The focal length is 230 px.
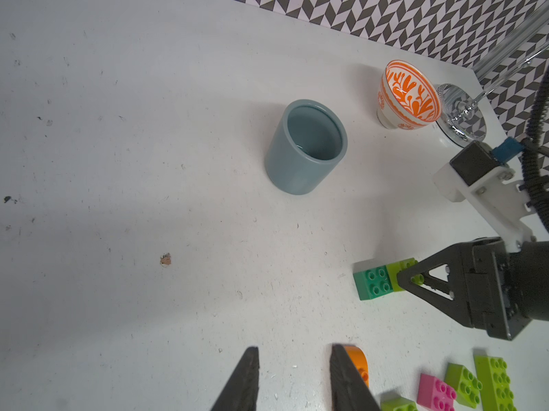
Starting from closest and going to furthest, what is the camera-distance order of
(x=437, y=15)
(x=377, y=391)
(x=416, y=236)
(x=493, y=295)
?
(x=493, y=295)
(x=377, y=391)
(x=416, y=236)
(x=437, y=15)

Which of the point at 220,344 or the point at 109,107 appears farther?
the point at 109,107

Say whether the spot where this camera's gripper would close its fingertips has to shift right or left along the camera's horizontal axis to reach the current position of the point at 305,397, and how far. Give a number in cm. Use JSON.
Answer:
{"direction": "right", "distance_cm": 2.6}

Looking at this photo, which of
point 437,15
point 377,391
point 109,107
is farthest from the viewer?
point 437,15

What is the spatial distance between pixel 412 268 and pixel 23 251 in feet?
1.175

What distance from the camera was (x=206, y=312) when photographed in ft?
0.710

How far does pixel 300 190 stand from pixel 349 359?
0.725 ft

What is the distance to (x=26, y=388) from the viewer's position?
16.5 centimetres

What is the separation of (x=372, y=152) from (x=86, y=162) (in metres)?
0.374

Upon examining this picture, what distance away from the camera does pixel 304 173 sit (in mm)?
253

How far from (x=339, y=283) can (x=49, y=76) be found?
37.9cm

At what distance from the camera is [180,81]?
1.017 feet

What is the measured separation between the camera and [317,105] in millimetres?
263

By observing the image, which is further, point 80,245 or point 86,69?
point 86,69

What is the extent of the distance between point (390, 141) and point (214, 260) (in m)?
0.352

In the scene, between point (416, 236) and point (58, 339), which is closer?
point (58, 339)

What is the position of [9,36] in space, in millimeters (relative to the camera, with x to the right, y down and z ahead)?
(-272, -162, 263)

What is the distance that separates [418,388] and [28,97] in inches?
20.06

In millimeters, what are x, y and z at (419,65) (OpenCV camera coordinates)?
(349, -317, 562)

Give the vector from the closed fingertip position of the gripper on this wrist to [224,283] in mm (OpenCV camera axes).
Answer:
(-54, 18, 140)

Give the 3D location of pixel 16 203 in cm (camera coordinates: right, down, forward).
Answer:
(-21.9, -0.1, 20.6)

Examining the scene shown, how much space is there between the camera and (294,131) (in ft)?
0.941

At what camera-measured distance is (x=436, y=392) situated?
0.789ft

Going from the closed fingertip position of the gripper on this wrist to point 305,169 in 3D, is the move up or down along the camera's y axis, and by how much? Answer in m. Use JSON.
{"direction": "up", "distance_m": 0.091}

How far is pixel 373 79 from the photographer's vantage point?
46.2 centimetres

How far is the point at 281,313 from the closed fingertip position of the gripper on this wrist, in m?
0.155

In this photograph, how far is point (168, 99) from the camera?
0.293 metres
